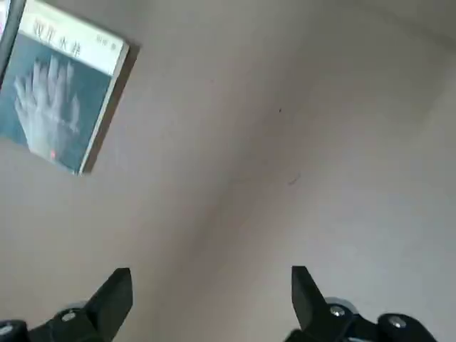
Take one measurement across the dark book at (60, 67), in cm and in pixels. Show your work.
True size ≈ 21.3 cm
Edge pixels: (30, 149), (79, 19)
Size in pixels = √((79 - 30)² + (149 - 19)²) = 139 px
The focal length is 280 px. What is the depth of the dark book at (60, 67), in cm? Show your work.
Depth = focal length · true size / size in pixels = 280 · 21.3 / 139 = 42.9 cm
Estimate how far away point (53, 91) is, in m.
0.417
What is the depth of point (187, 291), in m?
0.433
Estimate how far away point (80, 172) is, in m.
0.427
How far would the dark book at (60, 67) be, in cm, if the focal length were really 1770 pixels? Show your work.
Depth = focal length · true size / size in pixels = 1770 · 21.3 / 139 = 271.2 cm
